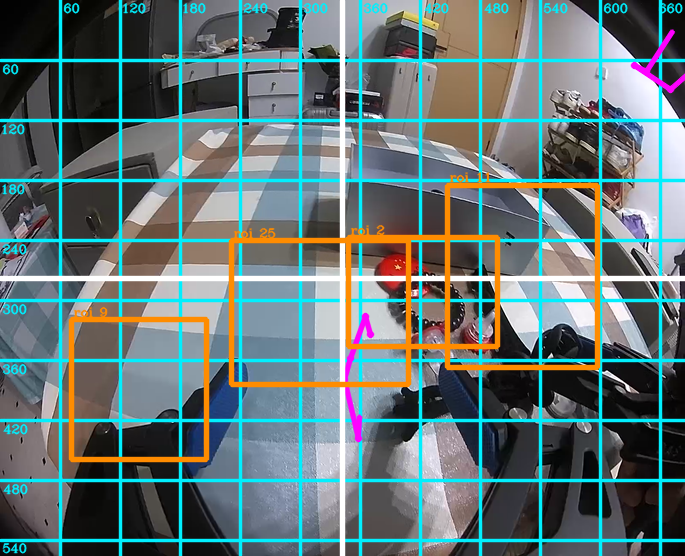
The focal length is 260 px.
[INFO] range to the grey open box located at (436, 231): 8 in
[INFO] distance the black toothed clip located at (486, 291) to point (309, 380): 6 in
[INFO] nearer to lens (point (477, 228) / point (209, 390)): point (209, 390)
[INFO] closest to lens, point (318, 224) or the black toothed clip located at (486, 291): the black toothed clip located at (486, 291)
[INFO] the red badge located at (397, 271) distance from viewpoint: 8 in
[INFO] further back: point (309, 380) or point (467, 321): point (467, 321)
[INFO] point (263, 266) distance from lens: 8 in
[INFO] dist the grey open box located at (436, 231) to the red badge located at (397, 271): 2 in
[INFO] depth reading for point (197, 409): 3 in
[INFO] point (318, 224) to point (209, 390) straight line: 7 in
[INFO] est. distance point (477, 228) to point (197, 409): 8 in
